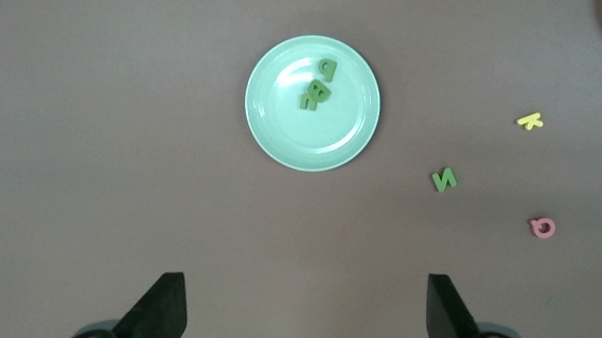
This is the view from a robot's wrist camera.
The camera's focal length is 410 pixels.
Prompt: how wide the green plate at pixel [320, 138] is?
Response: about 20.0 cm

